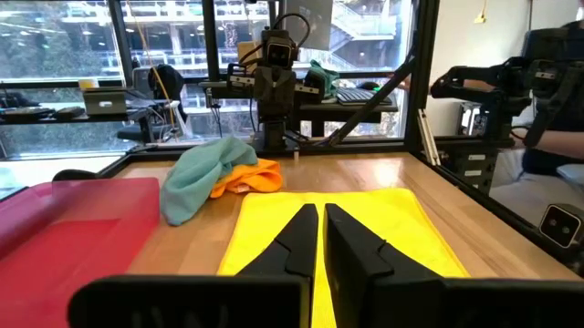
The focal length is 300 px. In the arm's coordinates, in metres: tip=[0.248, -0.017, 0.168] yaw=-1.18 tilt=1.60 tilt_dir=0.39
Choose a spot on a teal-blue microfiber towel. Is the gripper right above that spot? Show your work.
Teal-blue microfiber towel: at (205, 163)
Where the gripper would land: below the image
Gap right in the image ≈ -0.167 m
Gap up in the image ≈ 0.395 m
Image right, in the arm's axes = (cos(yaw), sin(yaw)) = (cos(-1.18), sin(-1.18)) = (0.381, -0.925)
Image up, in the arm's axes = (-sin(yaw), cos(yaw)) = (0.925, 0.381)
Move = gap right × image right + gap up × image up = -0.167 × (0.381, -0.925) + 0.395 × (0.925, 0.381) = (0.302, 0.305) m
Target = tip + move = (0.248, -0.017) + (0.302, 0.305) = (0.550, 0.288) m
Distance to move = √(0.302² + 0.305²) = 0.429 m
Lined up (within 0.02 m)? 0.429 ≥ 0.02, so no
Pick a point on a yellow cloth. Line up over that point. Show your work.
Yellow cloth: at (386, 209)
Where the gripper would land: below the image
Gap right in the image ≈ 0.140 m
Gap up in the image ≈ 0.346 m
Image right, in the arm's axes = (cos(yaw), sin(yaw)) = (cos(-1.18), sin(-1.18)) = (0.381, -0.925)
Image up, in the arm's axes = (-sin(yaw), cos(yaw)) = (0.925, 0.381)
Move = gap right × image right + gap up × image up = 0.140 × (0.381, -0.925) + 0.346 × (0.925, 0.381) = (0.373, 0.002) m
Target = tip + move = (0.248, -0.017) + (0.373, 0.002) = (0.621, -0.015) m
Distance to move = √(0.373² + 0.002²) = 0.373 m
Lined up already (within 0.02 m)? 0.373 ≥ 0.02, so no
